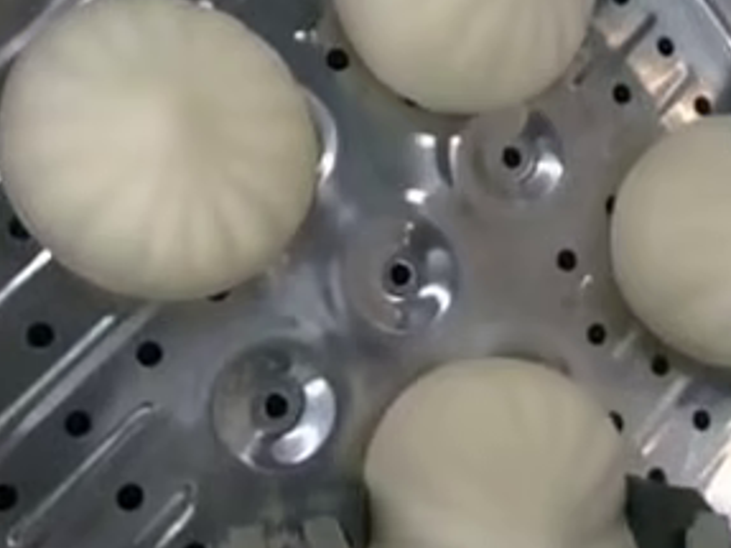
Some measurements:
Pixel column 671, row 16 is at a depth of 26 centimeters.
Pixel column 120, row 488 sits 22 centimeters from the camera.
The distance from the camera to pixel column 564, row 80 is 26 centimeters.
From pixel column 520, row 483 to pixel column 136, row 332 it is 11 centimeters.
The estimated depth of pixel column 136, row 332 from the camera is 23 centimeters.
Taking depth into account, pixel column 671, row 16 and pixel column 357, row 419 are 16 centimeters apart.
